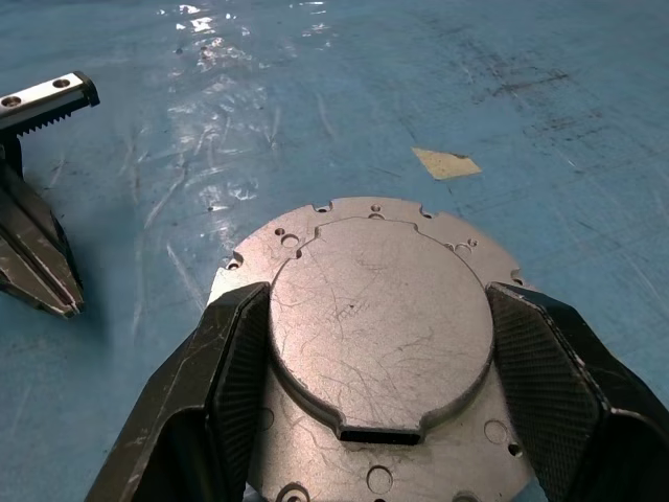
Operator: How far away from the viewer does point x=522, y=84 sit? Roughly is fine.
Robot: 275 millimetres
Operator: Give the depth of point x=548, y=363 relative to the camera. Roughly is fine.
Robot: 74 millimetres
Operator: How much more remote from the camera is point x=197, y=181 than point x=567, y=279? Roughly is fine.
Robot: 49 millimetres
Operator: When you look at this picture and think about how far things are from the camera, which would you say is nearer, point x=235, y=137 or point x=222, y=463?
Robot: point x=222, y=463
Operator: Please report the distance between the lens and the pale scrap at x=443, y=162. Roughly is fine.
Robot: 222 millimetres
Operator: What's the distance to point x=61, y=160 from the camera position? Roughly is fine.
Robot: 233 millimetres
